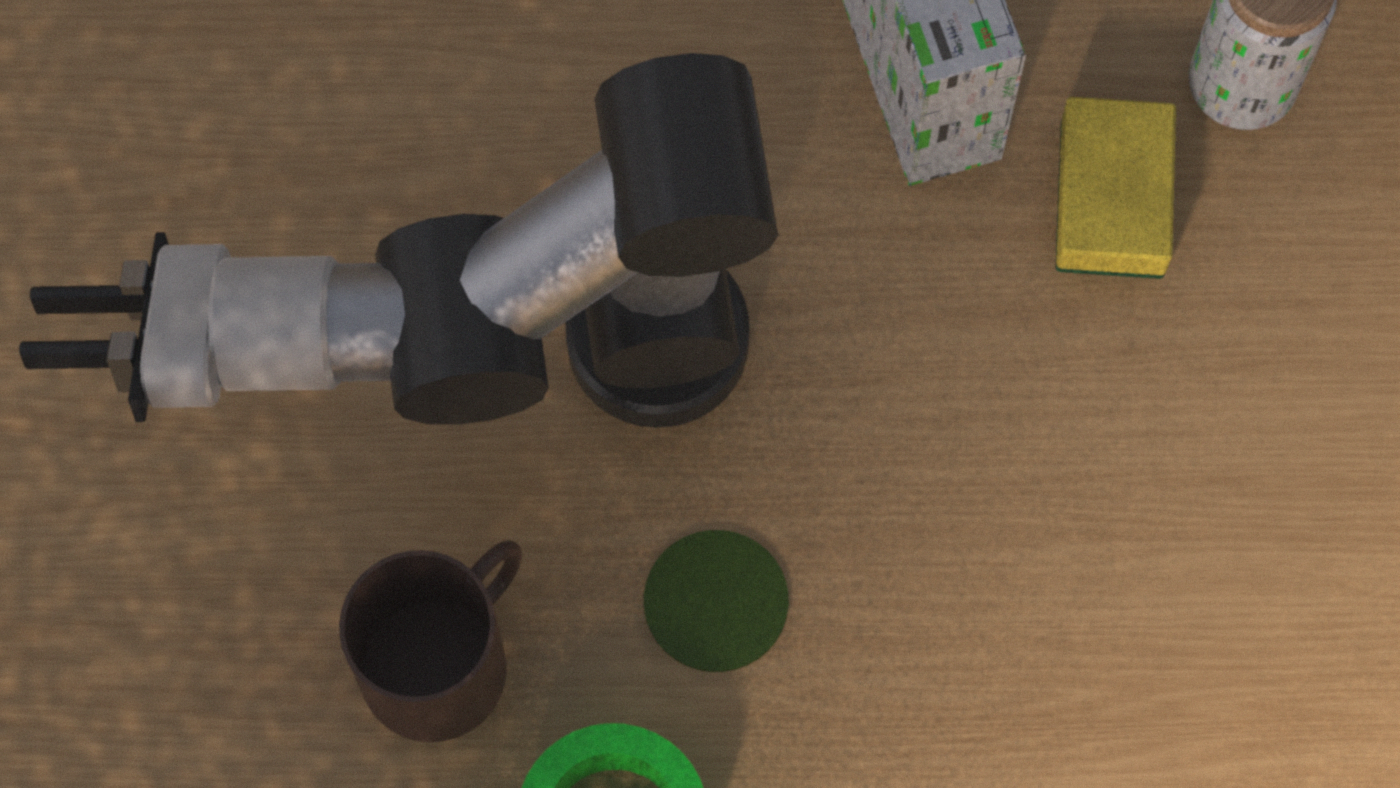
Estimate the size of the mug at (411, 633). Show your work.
Physical size ≈ 9.6 cm
Edges: (339, 624), (502, 645)
Apparent size = √((502 - 339)² + (645 - 624)²) = 164 px
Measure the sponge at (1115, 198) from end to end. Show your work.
Physical size ≈ 11.1 cm
Edges: (1113, 275), (1119, 100)
Apparent size = √((1119 - 1113)² + (275 - 100)²) = 175 px
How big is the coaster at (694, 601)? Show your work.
Physical size ≈ 8.7 cm
Edges: (644, 601), (788, 601)
Apparent size = 788 - 644 = 144 px
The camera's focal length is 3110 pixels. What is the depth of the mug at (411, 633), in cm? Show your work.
Distance from the camera = focal length × physical size / apparent size = 3110 × 9.6 / 164 = 182.0 cm
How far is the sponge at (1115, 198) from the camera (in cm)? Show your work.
Distance from the camera = focal length × physical size / apparent size = 3110 × 11.1 / 175 = 197.3 cm
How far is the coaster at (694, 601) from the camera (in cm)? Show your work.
Distance from the camera = focal length × physical size / apparent size = 3110 × 8.7 / 144 = 187.9 cm
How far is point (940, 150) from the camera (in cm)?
192.5
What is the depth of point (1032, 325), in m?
1.94
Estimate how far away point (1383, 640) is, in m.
1.87
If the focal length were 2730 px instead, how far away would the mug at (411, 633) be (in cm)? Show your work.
Distance from the camera = focal length × physical size / apparent size = 2730 × 9.6 / 164 = 159.8 cm
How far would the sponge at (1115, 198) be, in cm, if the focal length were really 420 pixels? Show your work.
Distance from the camera = focal length × physical size / apparent size = 420 × 11.1 / 175 = 26.6 cm
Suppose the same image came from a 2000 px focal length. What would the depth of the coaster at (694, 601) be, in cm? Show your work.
Distance from the camera = focal length × physical size / apparent size = 2000 × 8.7 / 144 = 120.8 cm
